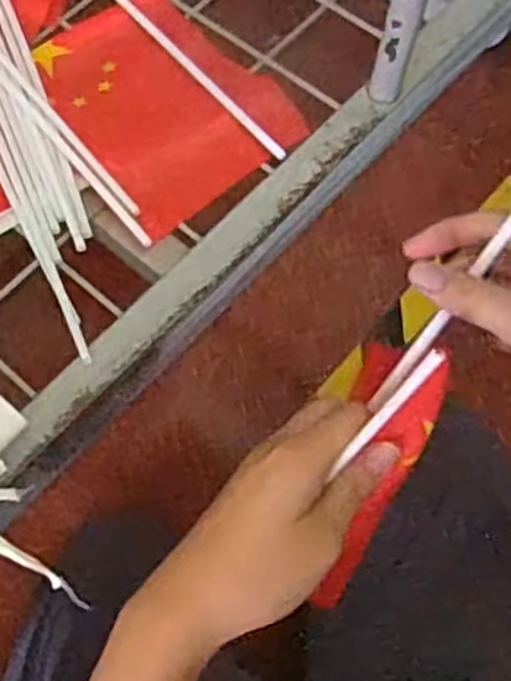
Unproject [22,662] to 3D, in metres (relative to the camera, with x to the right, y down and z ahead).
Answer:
(-0.185, 0.255, 0.660)

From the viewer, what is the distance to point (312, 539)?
1.145 ft

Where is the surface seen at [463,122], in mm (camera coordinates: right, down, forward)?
(269, -287, 1119)

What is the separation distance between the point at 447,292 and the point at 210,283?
0.474 feet

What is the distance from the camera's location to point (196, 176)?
49.1 cm

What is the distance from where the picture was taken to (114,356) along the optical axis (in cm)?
44.2

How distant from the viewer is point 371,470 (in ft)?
1.223

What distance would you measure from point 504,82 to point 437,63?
0.597 meters

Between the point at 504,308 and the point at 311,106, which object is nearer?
the point at 504,308

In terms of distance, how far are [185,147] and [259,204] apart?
0.058m

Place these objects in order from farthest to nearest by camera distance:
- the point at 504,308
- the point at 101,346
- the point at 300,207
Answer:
the point at 300,207 > the point at 101,346 > the point at 504,308

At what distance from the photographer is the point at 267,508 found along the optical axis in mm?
354

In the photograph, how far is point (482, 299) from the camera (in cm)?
35.8

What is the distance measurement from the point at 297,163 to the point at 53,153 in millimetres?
146

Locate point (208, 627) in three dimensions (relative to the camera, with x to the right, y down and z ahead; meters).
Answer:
(-0.019, 0.112, 0.335)

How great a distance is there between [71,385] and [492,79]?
0.852 m

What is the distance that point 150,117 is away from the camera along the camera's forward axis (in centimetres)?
50.2

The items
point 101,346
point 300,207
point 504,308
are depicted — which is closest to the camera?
point 504,308

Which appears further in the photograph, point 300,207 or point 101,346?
point 300,207

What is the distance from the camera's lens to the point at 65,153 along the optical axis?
19.10 inches

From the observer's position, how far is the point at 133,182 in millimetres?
483

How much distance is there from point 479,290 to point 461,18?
0.873ft
